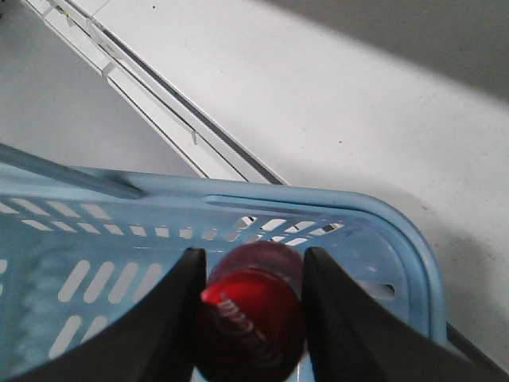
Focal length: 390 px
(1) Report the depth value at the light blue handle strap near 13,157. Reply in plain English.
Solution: About 15.3 cm from the camera.
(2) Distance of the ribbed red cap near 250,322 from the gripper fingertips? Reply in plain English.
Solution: Around 2.4 cm, I'd say.
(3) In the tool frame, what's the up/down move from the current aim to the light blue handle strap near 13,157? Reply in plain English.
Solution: Approximately 2.4 cm up.
